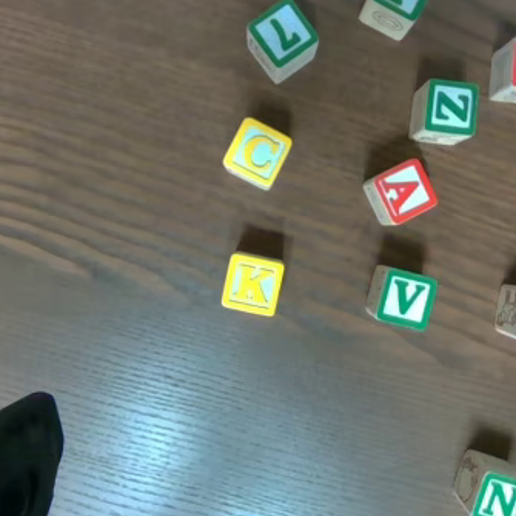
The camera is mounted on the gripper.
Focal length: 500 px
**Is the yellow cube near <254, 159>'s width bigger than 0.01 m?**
yep

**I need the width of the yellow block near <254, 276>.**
0.030 m

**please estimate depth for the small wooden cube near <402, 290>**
0.283 m

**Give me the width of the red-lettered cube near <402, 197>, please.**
0.034 m

